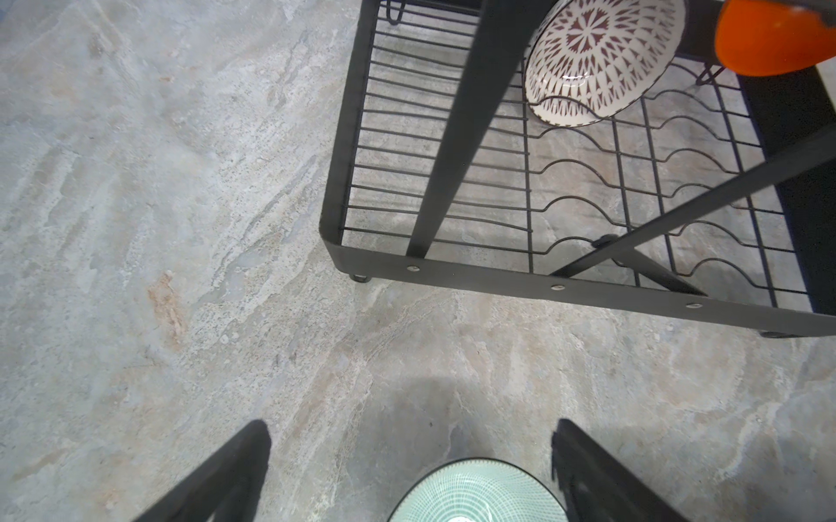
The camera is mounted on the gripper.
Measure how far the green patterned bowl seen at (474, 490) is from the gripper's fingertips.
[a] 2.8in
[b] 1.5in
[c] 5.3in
[c] 5.3in
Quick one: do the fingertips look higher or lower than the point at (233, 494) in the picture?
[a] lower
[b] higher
[b] higher
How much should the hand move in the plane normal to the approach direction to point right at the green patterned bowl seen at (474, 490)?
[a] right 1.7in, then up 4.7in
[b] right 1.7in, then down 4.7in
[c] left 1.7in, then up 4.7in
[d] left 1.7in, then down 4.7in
[b] right 1.7in, then down 4.7in
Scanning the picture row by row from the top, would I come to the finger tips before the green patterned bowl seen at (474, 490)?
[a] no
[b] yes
[b] yes
